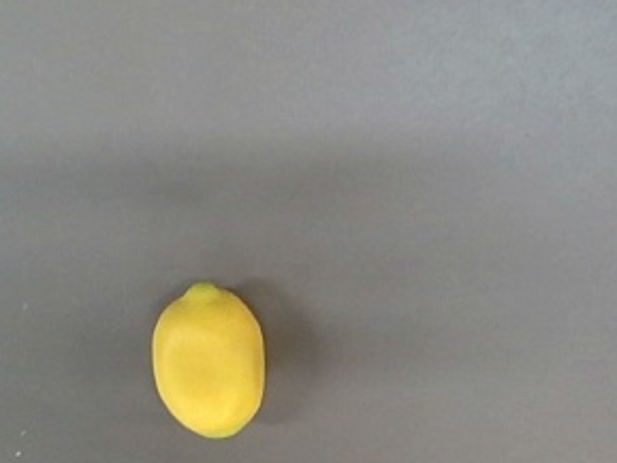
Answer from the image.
1. Say the depth of pixel x=470, y=56. (in cm)
Around 46.8 cm.
2. How far off is pixel x=146, y=54 from whoever took this picture? (in cm)
Around 49.6 cm.
3. Please determine how far apart pixel x=425, y=438 and pixel x=434, y=272 are. (in cm)
Around 10.7 cm.
